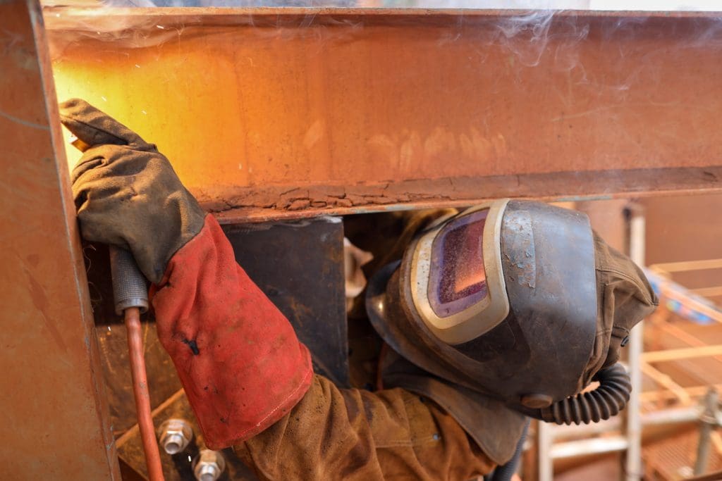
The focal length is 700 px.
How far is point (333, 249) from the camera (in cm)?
83.9
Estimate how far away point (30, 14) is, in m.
0.567
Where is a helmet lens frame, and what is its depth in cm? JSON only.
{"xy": [460, 274], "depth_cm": 80.5}
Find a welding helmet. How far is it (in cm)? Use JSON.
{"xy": [515, 307], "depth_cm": 74.7}
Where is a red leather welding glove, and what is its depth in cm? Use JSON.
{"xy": [187, 283], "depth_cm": 67.5}
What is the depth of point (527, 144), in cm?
91.8
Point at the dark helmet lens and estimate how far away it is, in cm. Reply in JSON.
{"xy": [458, 265], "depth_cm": 81.4}
